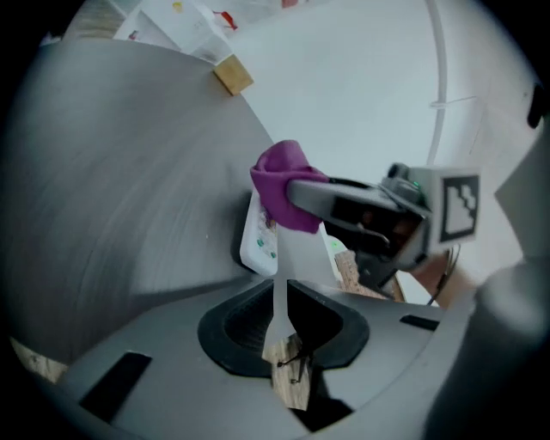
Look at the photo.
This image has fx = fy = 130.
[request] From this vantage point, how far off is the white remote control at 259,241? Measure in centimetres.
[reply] roughly 11.9 cm
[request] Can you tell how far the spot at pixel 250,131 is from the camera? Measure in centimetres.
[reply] roughly 32.3 cm
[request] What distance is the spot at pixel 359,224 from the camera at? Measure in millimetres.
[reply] roughly 89 mm
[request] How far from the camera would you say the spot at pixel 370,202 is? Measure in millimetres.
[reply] roughly 81 mm
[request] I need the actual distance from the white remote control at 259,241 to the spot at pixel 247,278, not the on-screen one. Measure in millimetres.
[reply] roughly 37 mm
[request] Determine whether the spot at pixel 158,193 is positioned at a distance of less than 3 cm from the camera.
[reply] no
